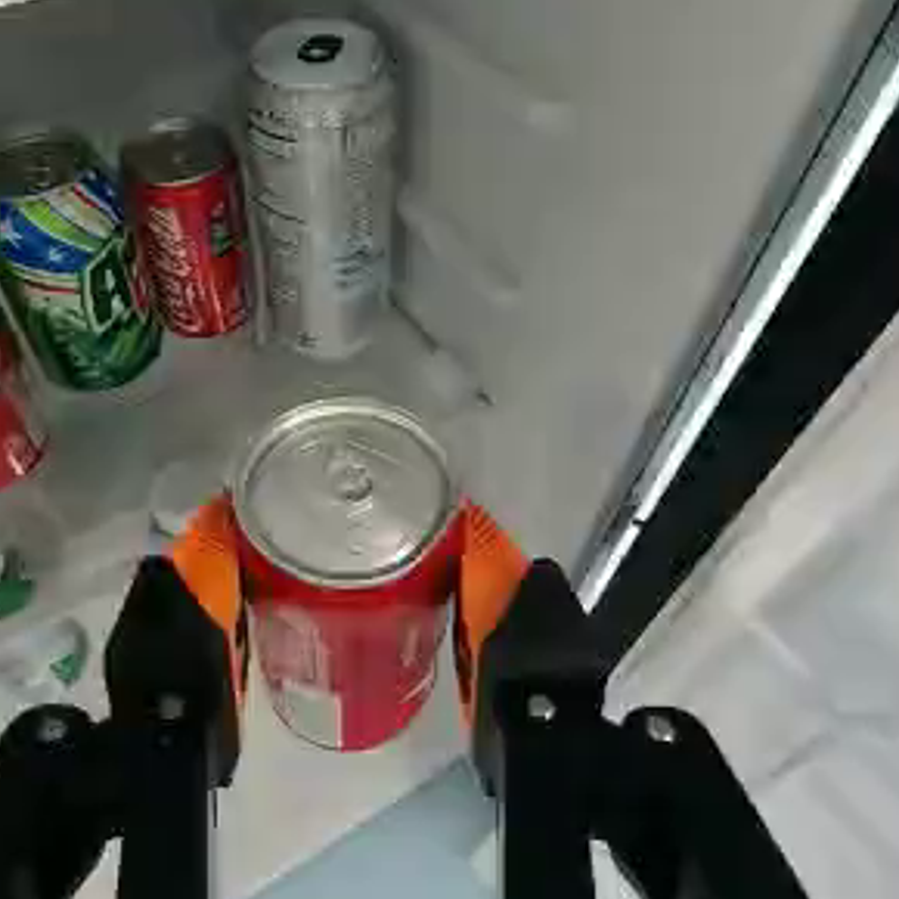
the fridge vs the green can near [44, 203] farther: The green can.
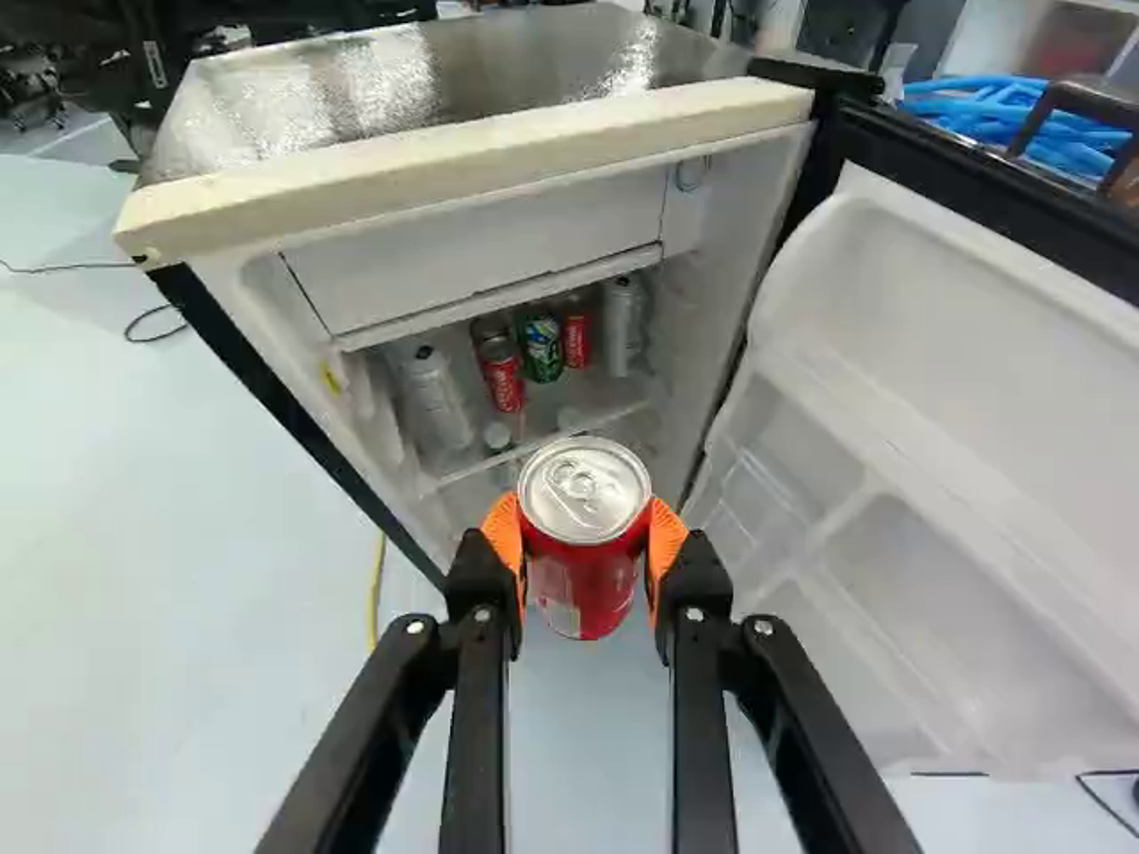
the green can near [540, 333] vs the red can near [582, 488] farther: The green can.
